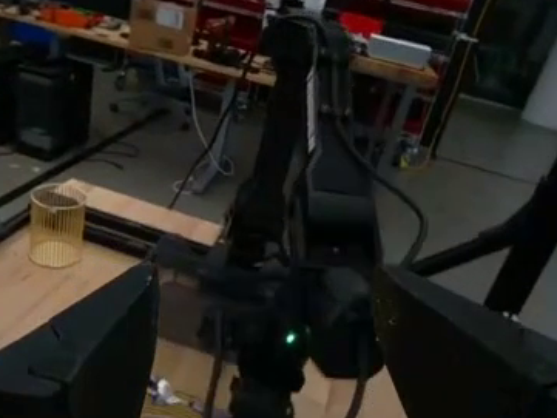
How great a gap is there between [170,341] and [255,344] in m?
0.22

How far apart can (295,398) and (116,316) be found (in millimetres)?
592

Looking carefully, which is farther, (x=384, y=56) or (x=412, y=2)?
(x=412, y=2)

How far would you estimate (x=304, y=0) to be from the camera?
2622 mm

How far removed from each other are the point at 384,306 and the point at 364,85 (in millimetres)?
3488

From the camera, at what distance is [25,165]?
2.90 m

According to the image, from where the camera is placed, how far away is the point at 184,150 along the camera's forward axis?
368.4 centimetres

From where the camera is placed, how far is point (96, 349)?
0.216ft

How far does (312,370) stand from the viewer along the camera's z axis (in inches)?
26.54

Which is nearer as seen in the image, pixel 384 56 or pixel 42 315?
pixel 42 315

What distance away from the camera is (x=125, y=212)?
0.91 metres

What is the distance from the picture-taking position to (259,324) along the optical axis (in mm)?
472

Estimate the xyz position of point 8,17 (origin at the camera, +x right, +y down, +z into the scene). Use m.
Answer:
(-1.639, -1.163, 2.856)

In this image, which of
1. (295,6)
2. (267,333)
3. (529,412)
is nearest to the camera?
(529,412)

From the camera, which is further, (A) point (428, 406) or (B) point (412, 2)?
(B) point (412, 2)

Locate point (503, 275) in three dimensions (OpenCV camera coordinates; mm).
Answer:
(303, 90, 710)

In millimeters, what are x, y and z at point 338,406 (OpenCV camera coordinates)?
(73, 245, 631)

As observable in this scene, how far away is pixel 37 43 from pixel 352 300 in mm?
3391

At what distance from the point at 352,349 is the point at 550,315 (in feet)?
9.46

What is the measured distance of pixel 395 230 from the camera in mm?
3286

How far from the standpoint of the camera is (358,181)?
0.46m

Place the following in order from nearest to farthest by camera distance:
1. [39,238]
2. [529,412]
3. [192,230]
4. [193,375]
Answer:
[529,412] < [193,375] < [39,238] < [192,230]

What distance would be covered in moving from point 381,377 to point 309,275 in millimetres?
334
